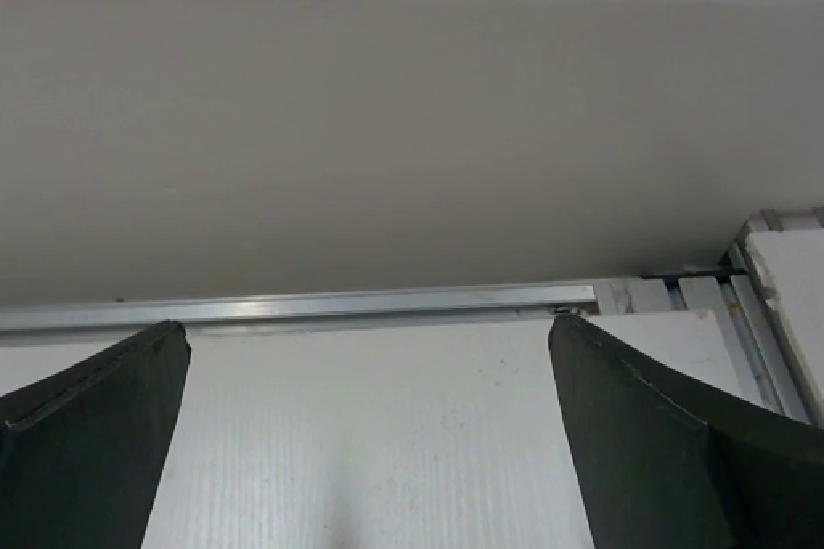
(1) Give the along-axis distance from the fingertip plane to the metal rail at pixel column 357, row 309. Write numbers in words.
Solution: Eleven centimetres
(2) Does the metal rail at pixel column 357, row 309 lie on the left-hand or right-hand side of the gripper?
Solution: Left
